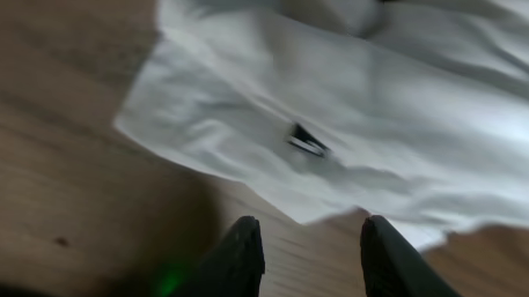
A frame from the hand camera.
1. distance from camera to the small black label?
Roughly 16.9 cm.
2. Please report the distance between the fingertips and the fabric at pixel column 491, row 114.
Estimated at 10.8 cm.
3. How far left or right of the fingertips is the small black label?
0.4 cm to the left, roughly.
